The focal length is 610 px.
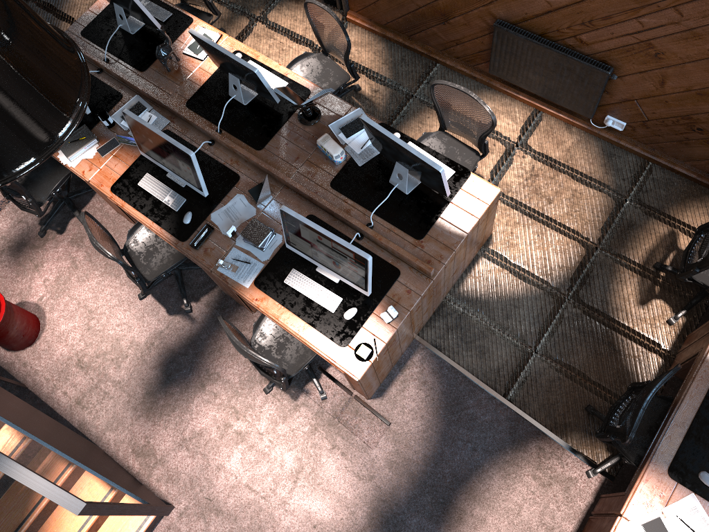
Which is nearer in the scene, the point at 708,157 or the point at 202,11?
the point at 708,157

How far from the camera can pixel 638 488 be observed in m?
3.63

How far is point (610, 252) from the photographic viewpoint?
4.98 m

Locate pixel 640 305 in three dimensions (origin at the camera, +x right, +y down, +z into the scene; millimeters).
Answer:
(2225, 305, 4784)

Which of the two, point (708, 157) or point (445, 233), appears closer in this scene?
point (445, 233)

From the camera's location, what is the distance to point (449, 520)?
4.36 metres

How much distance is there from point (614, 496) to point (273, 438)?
243cm

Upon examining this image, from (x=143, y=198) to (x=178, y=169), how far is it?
0.45 metres

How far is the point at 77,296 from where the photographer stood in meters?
5.38

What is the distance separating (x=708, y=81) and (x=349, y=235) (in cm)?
274

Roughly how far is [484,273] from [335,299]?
4.66 ft

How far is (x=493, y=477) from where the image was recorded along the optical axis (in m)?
4.43

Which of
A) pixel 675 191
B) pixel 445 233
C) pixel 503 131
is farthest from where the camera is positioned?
pixel 503 131

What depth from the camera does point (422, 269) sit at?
13.9 ft

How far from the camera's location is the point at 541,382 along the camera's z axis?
4.65m

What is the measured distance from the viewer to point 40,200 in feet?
17.2

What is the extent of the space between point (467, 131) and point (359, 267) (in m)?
1.62

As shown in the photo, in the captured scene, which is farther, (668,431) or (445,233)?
(445,233)

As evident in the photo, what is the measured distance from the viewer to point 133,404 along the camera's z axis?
4953 millimetres

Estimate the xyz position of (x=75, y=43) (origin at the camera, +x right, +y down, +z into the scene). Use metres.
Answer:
(-0.61, -0.48, 1.34)

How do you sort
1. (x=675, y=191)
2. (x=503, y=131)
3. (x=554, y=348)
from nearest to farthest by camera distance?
(x=554, y=348)
(x=675, y=191)
(x=503, y=131)

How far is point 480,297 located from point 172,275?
264 cm

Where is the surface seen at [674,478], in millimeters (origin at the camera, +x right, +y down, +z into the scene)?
(1886, 1253, 3624)
